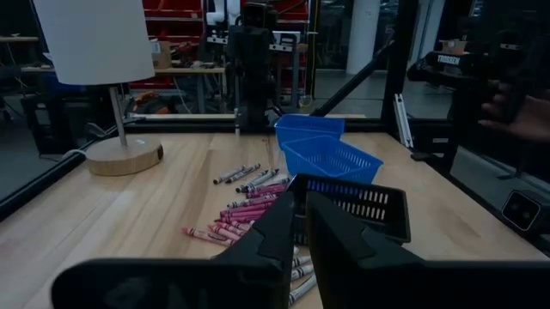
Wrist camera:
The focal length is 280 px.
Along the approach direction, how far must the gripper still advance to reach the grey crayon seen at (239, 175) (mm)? Approximately 383 millimetres.
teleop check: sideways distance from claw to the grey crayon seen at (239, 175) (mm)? 82 millimetres to the left, roughly.
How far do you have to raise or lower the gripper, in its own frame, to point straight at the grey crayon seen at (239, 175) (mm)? The gripper should go 156 millimetres down.
